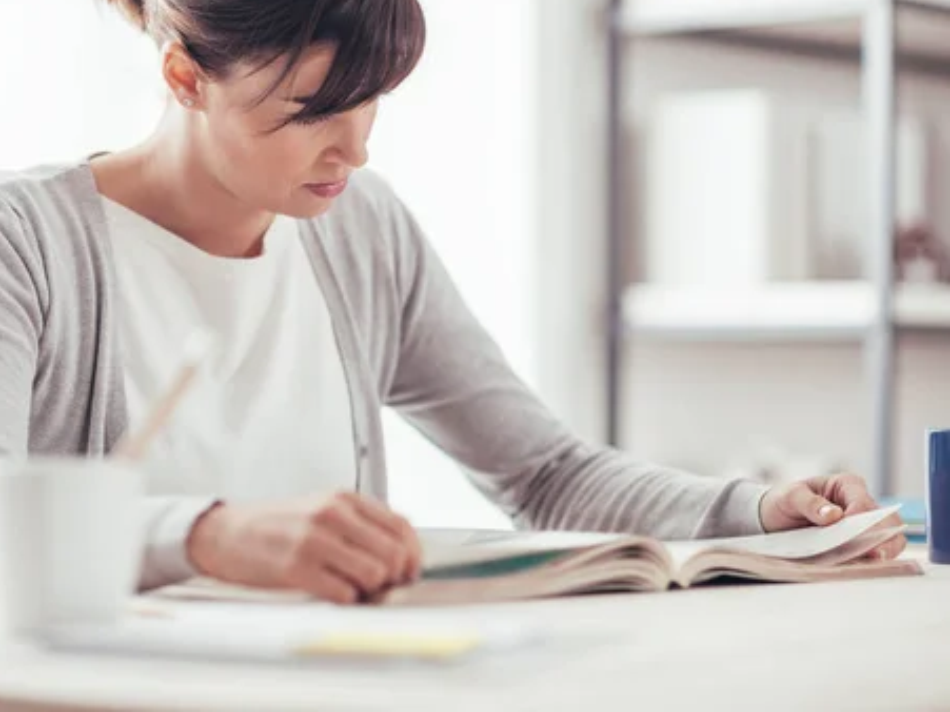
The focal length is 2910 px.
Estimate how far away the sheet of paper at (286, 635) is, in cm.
151.8
